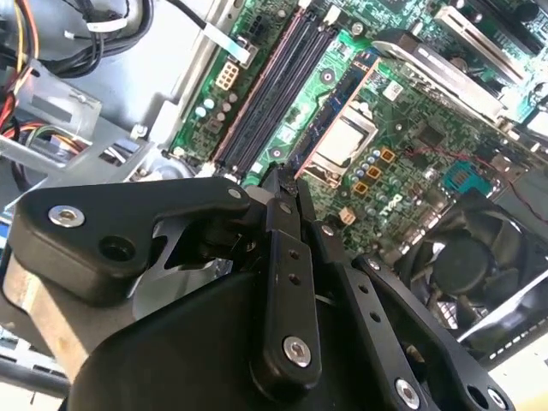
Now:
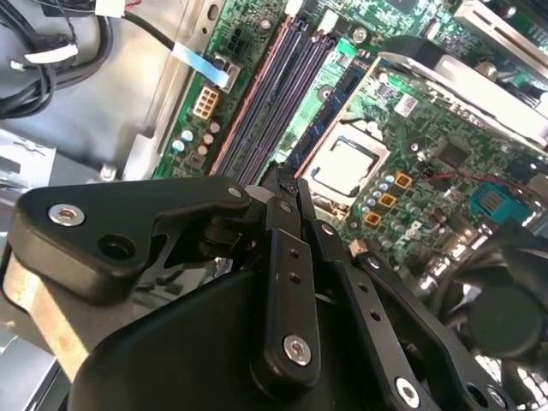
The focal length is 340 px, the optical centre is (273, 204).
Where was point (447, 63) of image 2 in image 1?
[423, 51]
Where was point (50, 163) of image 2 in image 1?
[96, 117]
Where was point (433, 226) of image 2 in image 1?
[412, 199]
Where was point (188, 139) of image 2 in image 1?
[209, 107]
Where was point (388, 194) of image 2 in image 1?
[374, 167]
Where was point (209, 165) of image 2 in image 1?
[225, 130]
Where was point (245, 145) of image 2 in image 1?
[256, 116]
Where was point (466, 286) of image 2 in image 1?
[435, 246]
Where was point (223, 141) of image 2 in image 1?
[239, 110]
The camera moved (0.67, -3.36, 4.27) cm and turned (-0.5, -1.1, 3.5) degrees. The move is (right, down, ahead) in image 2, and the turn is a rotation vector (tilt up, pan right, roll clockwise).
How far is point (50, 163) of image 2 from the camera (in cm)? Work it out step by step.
Match in image 1: (96, 117)
Lens distortion: small
Without the rotation = (96, 117) rotated by (0.5, 1.1, -3.5) degrees = (99, 125)
Shift in x = 99 - 50 = 49 px
Pixels from centre = 99 - 273 = -174 px
Depth = (focal length · move right - pixels from centre · move ahead) / shift = (340 · 0.67 - (-174) · 4.27) / 49 = (227.8 - (-742.98)) / 49 = 970.78 / 49 = 19.8 cm
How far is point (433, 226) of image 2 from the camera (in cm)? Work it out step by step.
Match in image 1: (412, 199)
Lens distortion: small
Without the rotation = (412, 199) rotated by (0.5, 1.1, -3.5) degrees = (419, 187)
Shift in y = 187 - 226 = -39 px
Pixels from centre = 187 - 204 = -17 px
Depth = (focal length · move down - pixels from centre · move ahead) / shift = (340 · (-3.36) - (-17) · 4.27) / (-39) = (-1142.4 - (-72.59)) / (-39) = -1069.81 / (-39) = 27.4 cm
